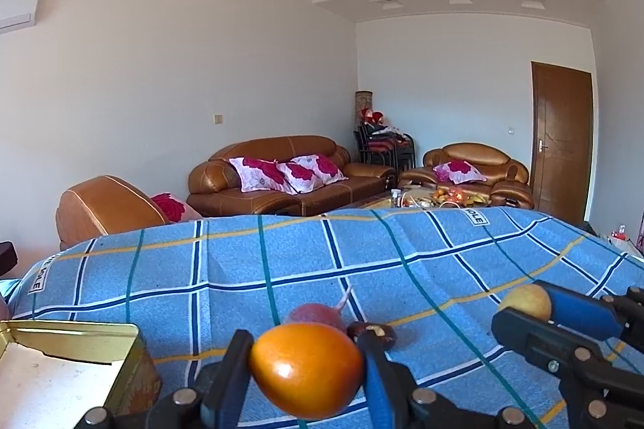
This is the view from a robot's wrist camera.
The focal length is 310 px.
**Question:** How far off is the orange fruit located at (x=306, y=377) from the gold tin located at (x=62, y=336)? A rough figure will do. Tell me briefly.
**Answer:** Approximately 25 cm.

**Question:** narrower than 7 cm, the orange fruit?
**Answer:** yep

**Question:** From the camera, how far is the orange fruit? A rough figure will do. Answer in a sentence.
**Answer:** I'd estimate 9 cm.

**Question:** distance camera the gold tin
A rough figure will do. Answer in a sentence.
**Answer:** The gold tin sits about 21 cm away.

